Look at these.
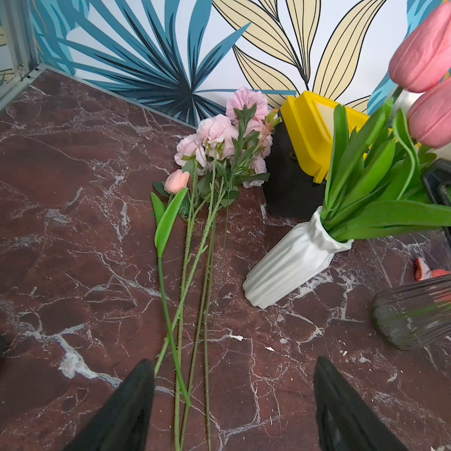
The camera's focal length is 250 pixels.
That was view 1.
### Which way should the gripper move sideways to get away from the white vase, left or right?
left

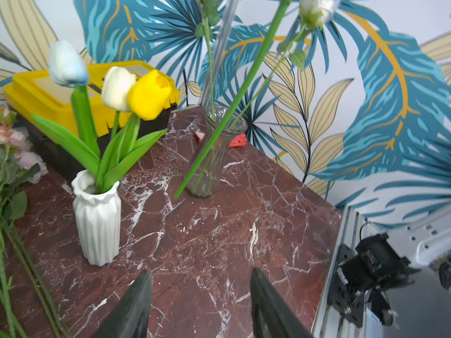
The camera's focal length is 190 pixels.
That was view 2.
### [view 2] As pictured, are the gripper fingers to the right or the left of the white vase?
right

